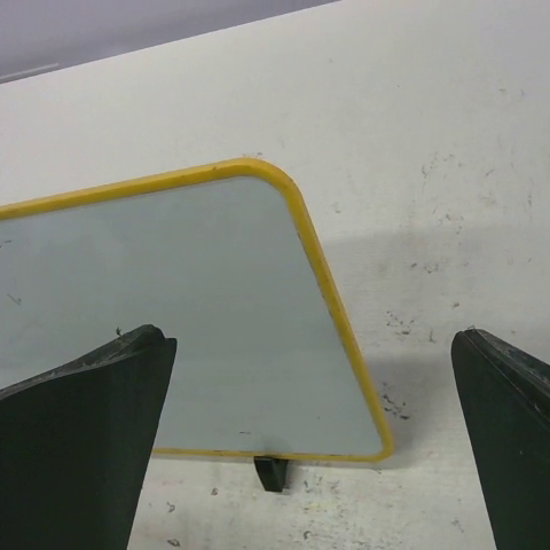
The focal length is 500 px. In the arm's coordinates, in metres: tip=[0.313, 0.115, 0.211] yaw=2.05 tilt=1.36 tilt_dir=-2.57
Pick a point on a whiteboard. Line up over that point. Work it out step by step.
Whiteboard: at (177, 251)
Spot straight below the gripper: (430, 438)
Gap right in the picture ≈ -0.079 m
Gap up in the picture ≈ 0.061 m
Picture right, in the arm's axes = (cos(yaw), sin(yaw)) = (cos(2.05), sin(2.05)) = (-0.461, 0.887)
Picture up, in the arm's axes = (-sin(yaw), cos(yaw)) = (-0.887, -0.461)
Move = gap right × picture right + gap up × picture up = -0.079 × (-0.461, 0.887) + 0.061 × (-0.887, -0.461) = (-0.018, -0.098) m
Goal = tip + move = (0.313, 0.115) + (-0.018, -0.098) = (0.295, 0.017) m
Distance to move = √((-0.018)² + (-0.098)²) = 0.100 m
Lined up to begin with (within 0.02 m)? 0.100 ≥ 0.02, so no
